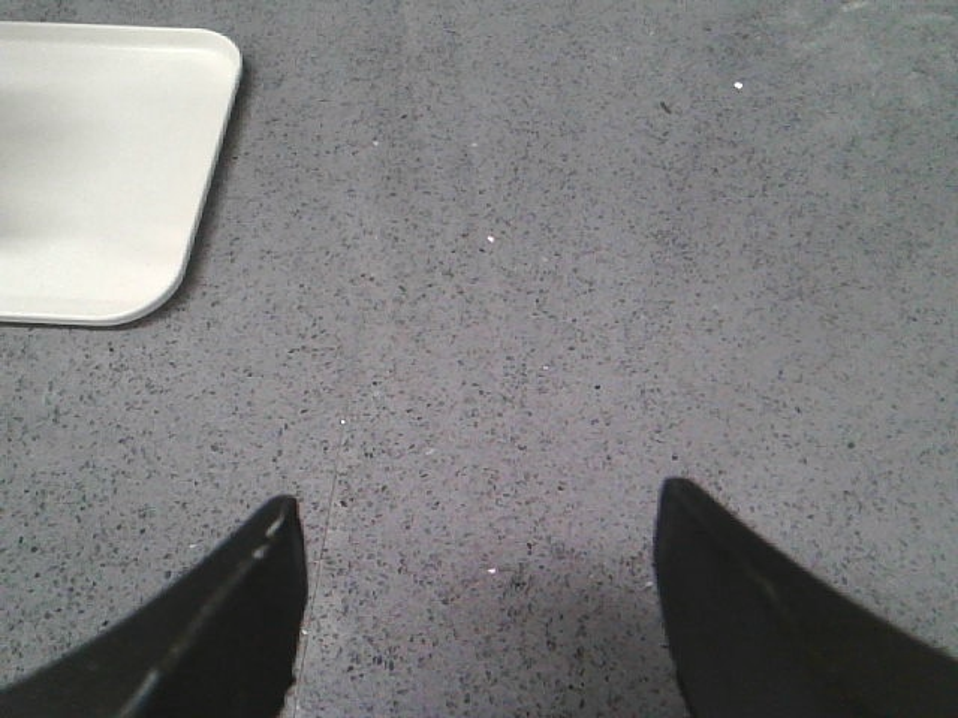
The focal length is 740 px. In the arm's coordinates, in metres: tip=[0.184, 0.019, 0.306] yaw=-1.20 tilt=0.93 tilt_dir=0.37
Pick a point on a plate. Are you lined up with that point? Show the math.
Plate: pixel (114, 112)
Where the gripper would land if it went straight down: (498, 707)
Offset right in the picture ≈ -0.219 m
Offset up in the picture ≈ 0.322 m
Picture right, in the arm's axes = (cos(yaw), sin(yaw)) = (cos(-1.20), sin(-1.20)) = (0.362, -0.932)
Picture up, in the arm's axes = (-sin(yaw), cos(yaw)) = (0.932, 0.362)
Move = offset right · picture right + offset up · picture up = -0.219 · (0.362, -0.932) + 0.322 · (0.932, 0.362) = (0.221, 0.321) m
New position = tip + move = (0.184, 0.019) + (0.221, 0.321) = (0.405, 0.340) m
Length of the move = √(0.221² + 0.321²) = 0.390 m
Lined up (within 0.02 m)? 0.390 ≥ 0.02, so no
